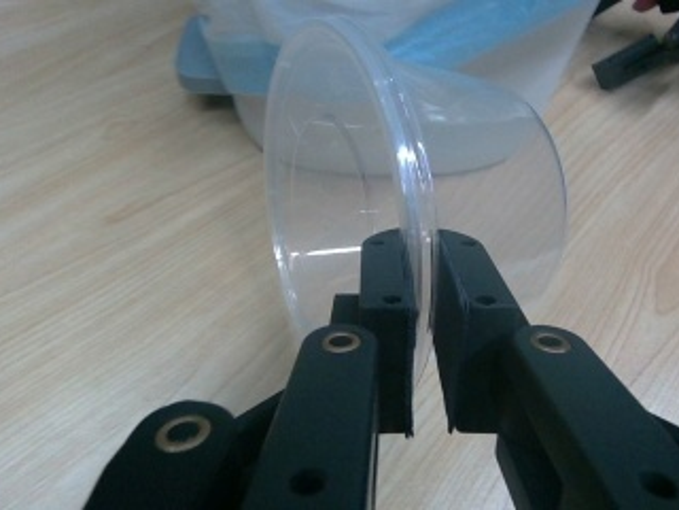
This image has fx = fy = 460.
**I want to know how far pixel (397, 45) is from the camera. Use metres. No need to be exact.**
Pixel (397, 45) sits about 0.15 m away.

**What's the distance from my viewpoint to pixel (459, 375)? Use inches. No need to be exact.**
Pixel (459, 375) sits about 3 in away.

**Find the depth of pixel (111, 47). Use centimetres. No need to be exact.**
31 cm, roughly.

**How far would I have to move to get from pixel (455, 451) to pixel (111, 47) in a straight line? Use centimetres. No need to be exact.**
Straight line: 32 cm.

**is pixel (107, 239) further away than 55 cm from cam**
nope

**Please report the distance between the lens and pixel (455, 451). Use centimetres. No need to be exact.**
That's 17 cm.

